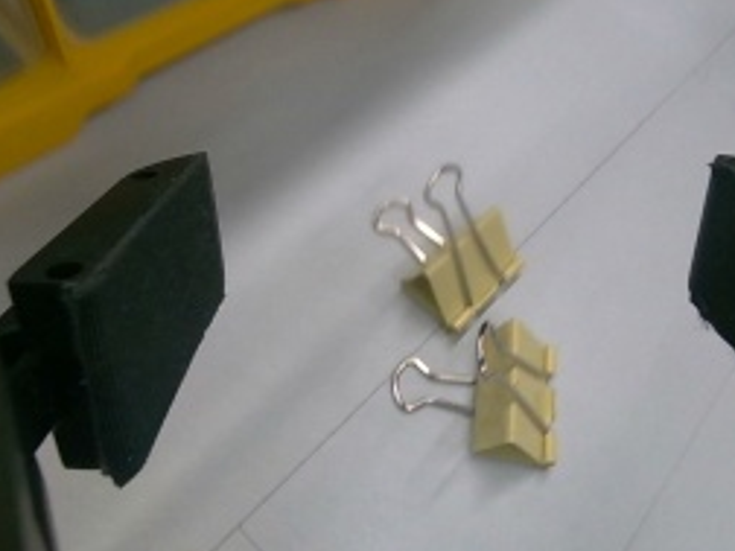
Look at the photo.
I'd like to know which is nearer the camera: the spot at [403, 126] or the spot at [427, 523].
spot at [427, 523]
Give the depth of the spot at [243, 252] relative to the camera. In cm, please. Round it.
23
Which would the camera see as farther away: the spot at [733, 4] or the spot at [713, 112]?
spot at [733, 4]
Is the spot at [374, 505] nearer to the camera than the spot at [202, 80], or the other way round?
spot at [374, 505]
Estimate the distance that separates the spot at [243, 252] and the spot at [403, 126]. In cm, please. Round it.
9
Straight-line distance, the spot at [733, 4] to the spot at [202, 80], in cm? Round it.
31
